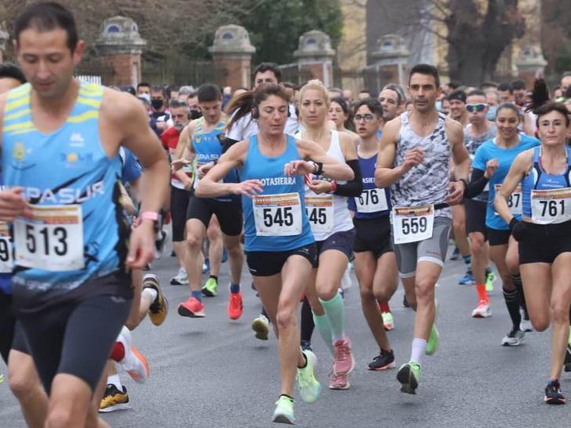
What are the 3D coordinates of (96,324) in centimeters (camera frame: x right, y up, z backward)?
(-65, -38, -991)

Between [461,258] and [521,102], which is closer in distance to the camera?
[461,258]

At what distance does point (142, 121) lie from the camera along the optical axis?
10393mm

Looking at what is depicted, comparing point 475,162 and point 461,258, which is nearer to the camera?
point 475,162

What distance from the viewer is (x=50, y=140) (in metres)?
10.1

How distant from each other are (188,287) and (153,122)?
997 centimetres

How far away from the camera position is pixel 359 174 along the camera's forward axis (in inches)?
673

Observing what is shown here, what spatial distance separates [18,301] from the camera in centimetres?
1034

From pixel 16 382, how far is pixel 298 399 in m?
5.74

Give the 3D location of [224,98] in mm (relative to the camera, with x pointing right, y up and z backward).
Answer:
(-865, 1647, -40774)

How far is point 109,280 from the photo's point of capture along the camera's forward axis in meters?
10.1

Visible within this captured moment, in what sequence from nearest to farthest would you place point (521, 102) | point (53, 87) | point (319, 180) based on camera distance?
point (53, 87) → point (319, 180) → point (521, 102)

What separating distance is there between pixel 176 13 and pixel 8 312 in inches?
1996

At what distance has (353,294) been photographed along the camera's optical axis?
90.3 feet

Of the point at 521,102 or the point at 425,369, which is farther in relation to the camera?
the point at 521,102

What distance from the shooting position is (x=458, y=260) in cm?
3387

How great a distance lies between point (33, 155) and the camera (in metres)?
10.1

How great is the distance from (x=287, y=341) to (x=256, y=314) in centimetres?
913

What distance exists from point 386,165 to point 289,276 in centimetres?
294

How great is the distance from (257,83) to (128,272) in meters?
11.0

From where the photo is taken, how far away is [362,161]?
20.8 m

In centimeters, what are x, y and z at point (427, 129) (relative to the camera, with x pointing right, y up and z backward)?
(93, 55, -1878)

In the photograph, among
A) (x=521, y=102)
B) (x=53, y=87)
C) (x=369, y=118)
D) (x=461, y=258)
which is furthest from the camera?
(x=521, y=102)
